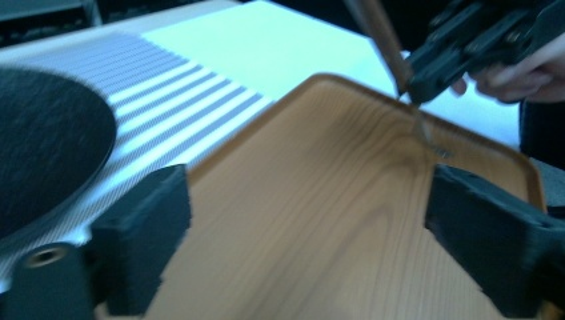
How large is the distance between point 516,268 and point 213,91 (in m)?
0.316

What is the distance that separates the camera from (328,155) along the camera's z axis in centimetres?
27.6

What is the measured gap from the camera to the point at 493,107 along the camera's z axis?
409mm

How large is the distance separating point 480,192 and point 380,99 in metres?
0.313

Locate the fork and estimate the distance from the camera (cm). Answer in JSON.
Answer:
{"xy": [389, 51], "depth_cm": 18.9}

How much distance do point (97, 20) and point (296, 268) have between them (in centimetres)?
220.9

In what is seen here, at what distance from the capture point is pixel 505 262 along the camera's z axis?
0.211 ft

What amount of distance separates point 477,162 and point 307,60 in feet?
0.843

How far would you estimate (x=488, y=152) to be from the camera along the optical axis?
0.322 metres

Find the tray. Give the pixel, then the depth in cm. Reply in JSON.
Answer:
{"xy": [300, 154], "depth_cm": 27.2}

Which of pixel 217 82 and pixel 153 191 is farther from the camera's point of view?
pixel 217 82

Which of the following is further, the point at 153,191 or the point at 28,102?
the point at 28,102

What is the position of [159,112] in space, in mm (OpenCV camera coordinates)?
(-123, -48, 289)

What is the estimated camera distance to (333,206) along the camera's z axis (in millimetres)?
234

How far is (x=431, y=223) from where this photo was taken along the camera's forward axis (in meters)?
0.088

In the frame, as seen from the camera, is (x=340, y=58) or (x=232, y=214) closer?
(x=232, y=214)

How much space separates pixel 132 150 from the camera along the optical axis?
24.7 cm

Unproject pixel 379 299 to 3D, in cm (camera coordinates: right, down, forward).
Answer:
(6.2, 9.0, 18.5)

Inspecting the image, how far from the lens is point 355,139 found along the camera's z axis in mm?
301
